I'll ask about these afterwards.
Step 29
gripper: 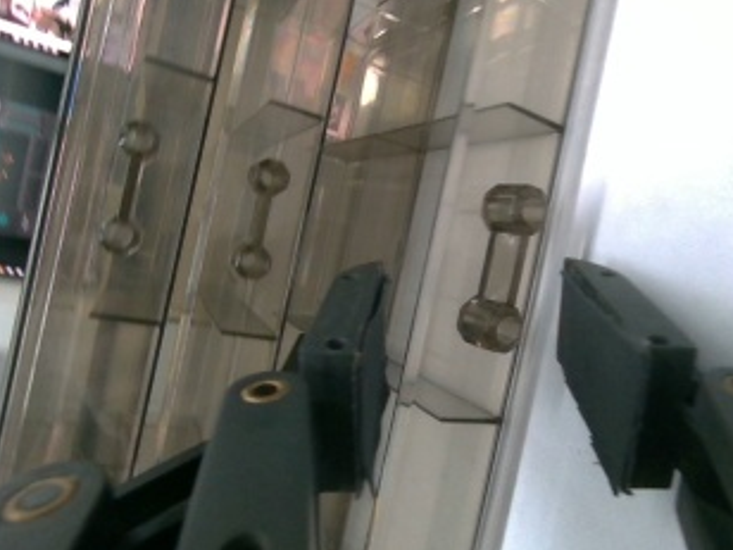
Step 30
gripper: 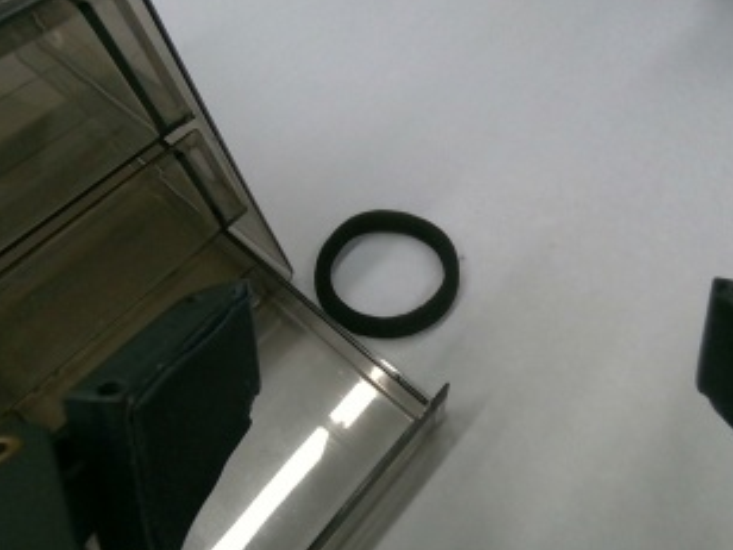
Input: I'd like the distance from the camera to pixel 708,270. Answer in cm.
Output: around 15.5 cm
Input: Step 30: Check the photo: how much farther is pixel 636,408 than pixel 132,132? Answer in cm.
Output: around 3.2 cm
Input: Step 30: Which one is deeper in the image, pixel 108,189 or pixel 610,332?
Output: pixel 610,332
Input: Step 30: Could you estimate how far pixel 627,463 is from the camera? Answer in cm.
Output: around 13.3 cm
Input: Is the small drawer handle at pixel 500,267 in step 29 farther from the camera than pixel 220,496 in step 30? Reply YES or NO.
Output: NO
